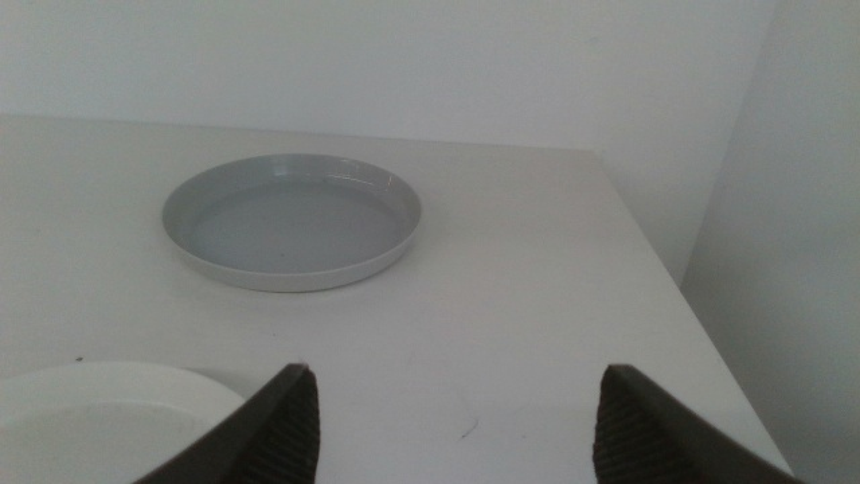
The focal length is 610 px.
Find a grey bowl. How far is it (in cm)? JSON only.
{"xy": [285, 222], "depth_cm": 47.3}
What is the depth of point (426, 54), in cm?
59.4
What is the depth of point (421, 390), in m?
0.324
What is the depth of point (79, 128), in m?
0.603
